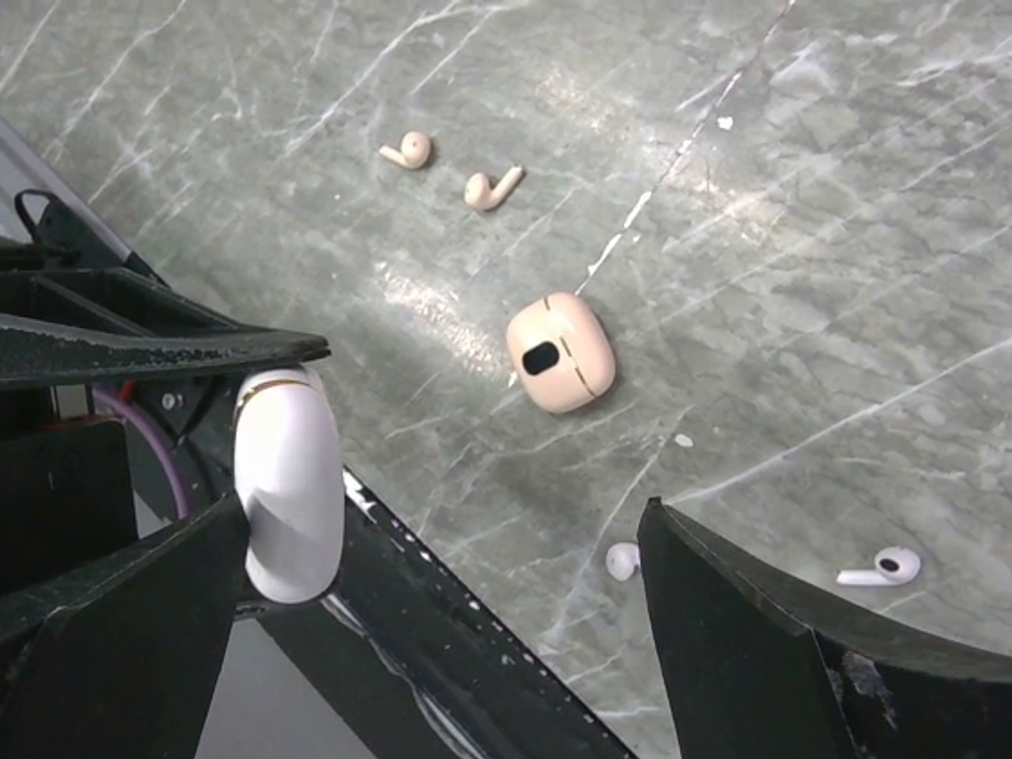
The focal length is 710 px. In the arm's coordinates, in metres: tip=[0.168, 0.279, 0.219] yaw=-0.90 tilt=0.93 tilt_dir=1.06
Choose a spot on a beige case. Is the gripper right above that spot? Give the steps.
Beige case: pixel (561, 352)
Going straight down, the gripper lands at: (658, 452)
Gap right in the picture ≈ -0.040 m
Gap up in the picture ≈ 0.047 m
Picture right, in the arm's axes = (cos(yaw), sin(yaw)) = (cos(-0.90), sin(-0.90)) = (0.622, -0.783)
Picture up, in the arm's axes = (-sin(yaw), cos(yaw)) = (0.783, 0.622)
Move = gap right · picture right + gap up · picture up = -0.040 · (0.622, -0.783) + 0.047 · (0.783, 0.622) = (0.012, 0.061) m
New position = tip + move = (0.168, 0.279) + (0.012, 0.061) = (0.180, 0.340) m
Length of the move = √(0.012² + 0.061²) = 0.062 m
Lined up (within 0.02 m)? 0.062 ≥ 0.02, so no
